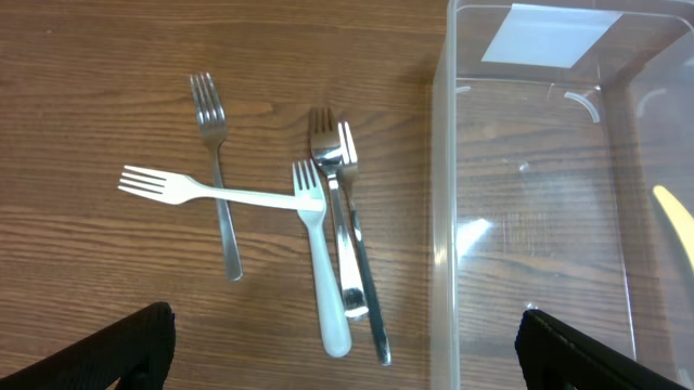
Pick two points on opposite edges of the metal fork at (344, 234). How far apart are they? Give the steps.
Real size ≈ 18.8 cm
Endpoints: (318, 109), (362, 319)
Size in the image = sqrt((362 - 318)^2 + (319 - 109)^2) = 215 px
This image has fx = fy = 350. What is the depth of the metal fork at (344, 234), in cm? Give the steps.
Depth = focal length * real size / size in the image = 350 * 18.8 / 215 = 30.6 cm
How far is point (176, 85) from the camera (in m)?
0.334
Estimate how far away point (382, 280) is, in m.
0.291
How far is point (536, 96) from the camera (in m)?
0.331
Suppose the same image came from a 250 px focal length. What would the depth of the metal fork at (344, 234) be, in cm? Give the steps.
Depth = focal length * real size / size in the image = 250 * 18.8 / 215 = 21.9 cm
